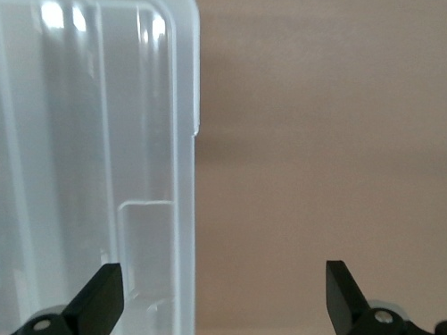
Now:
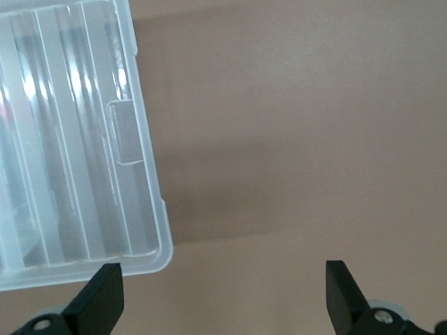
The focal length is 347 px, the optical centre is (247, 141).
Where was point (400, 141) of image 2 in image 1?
out of view
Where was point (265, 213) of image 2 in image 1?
[295, 308]
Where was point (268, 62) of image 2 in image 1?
[348, 116]
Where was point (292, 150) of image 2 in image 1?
[350, 237]
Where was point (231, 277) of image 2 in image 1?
out of view
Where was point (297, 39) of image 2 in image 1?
[397, 92]
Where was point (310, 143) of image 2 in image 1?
[375, 232]
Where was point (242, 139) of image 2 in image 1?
[286, 215]
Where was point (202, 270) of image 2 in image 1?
out of view
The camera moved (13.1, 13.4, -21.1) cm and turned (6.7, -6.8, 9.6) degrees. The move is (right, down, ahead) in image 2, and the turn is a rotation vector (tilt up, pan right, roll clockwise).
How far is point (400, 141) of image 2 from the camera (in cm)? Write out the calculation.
In image 1: out of view, so can't triangulate
Depth ≈ 62.3 cm
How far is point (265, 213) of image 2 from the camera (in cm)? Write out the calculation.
In image 1: (295, 308)
Lens distortion: small
Corrected for the turn = (295, 308) rotated by (-6.7, 6.8, -9.6) degrees = (376, 352)
Disparity in y = 352 - 213 = 139 px
Pixels from centre = 352 - 141 = 211 px
Depth = (focal length × move down - pixels from centre × move ahead) / disparity = (347 × 13.4 - 211 × (-21.1)) / 139 = (4649.8 - (-4452.1)) / 139 = 9101.9 / 139 = 65.5 cm
